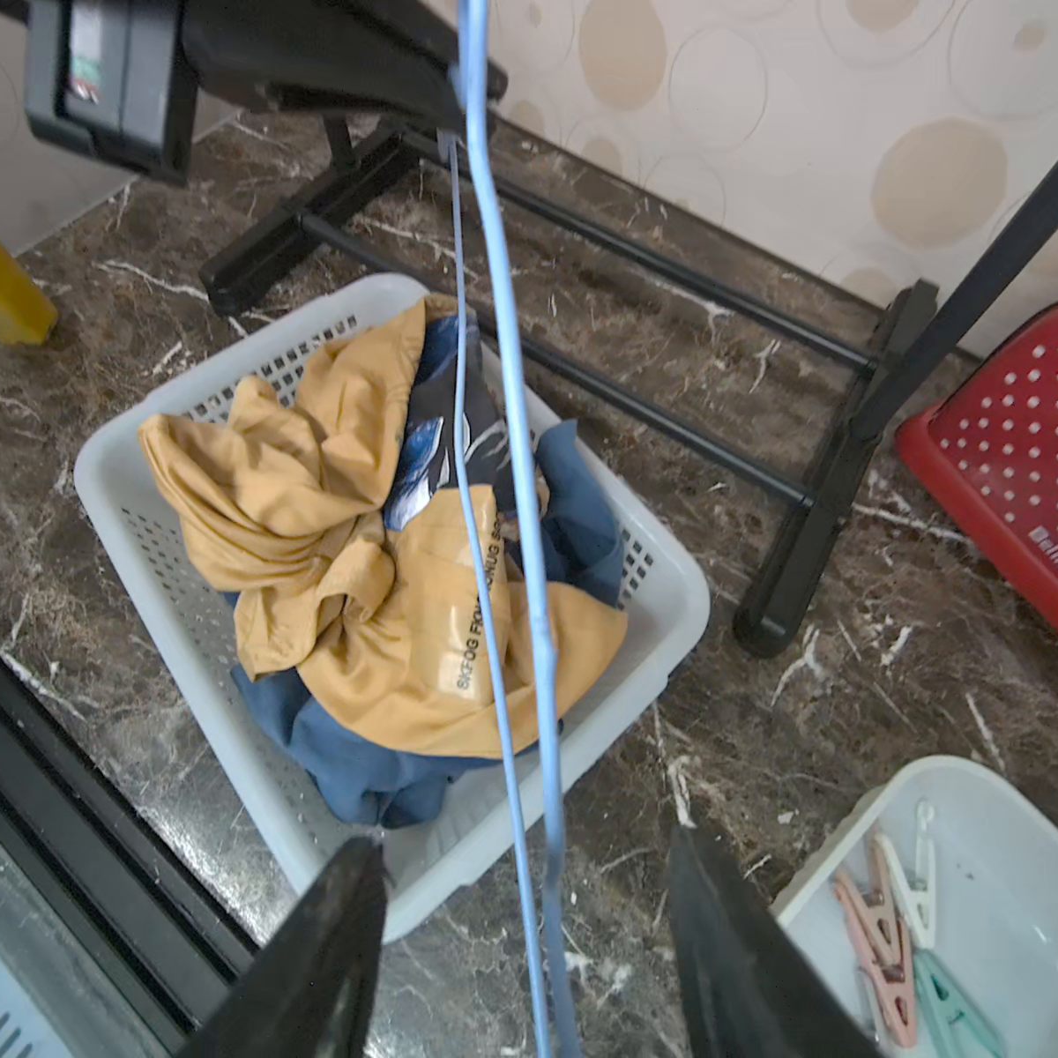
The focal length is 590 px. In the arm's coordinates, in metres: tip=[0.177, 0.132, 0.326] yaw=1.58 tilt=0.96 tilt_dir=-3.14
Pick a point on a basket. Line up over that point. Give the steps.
Basket: at (102, 485)
Where the gripper would land: (522, 870)
Offset right in the picture ≈ -0.267 m
Offset up in the picture ≈ 0.193 m
Picture right, in the arm's axes = (cos(yaw), sin(yaw)) = (cos(1.58), sin(1.58)) = (-0.009, 1.000)
Picture up, in the arm's axes = (-sin(yaw), cos(yaw)) = (-1.000, -0.009)
Move = offset right × picture right + offset up × picture up = -0.267 × (-0.009, 1.000) + 0.193 × (-1.000, -0.009) = (-0.191, -0.269) m
Goal = tip + move = (0.177, 0.132) + (-0.191, -0.269) = (-0.014, -0.137) m
Length of the move = √((-0.191)² + (-0.269)²) = 0.330 m
Lined up already (within 0.02 m)? 0.330 ≥ 0.02, so no
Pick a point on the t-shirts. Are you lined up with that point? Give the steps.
T-shirts: at (323, 512)
Where the gripper would land: (522, 870)
Offset right in the picture ≈ -0.106 m
Offset up in the picture ≈ 0.148 m
Picture right, in the arm's axes = (cos(yaw), sin(yaw)) = (cos(1.58), sin(1.58)) = (-0.009, 1.000)
Picture up, in the arm's axes = (-sin(yaw), cos(yaw)) = (-1.000, -0.009)
Move = offset right × picture right + offset up × picture up = -0.106 × (-0.009, 1.000) + 0.148 × (-1.000, -0.009) = (-0.147, -0.107) m
Goal = tip + move = (0.177, 0.132) + (-0.147, -0.107) = (0.030, 0.025) m
Length of the move = √((-0.147)² + (-0.107)²) = 0.182 m
Lined up (within 0.02 m)? 0.182 ≥ 0.02, so no
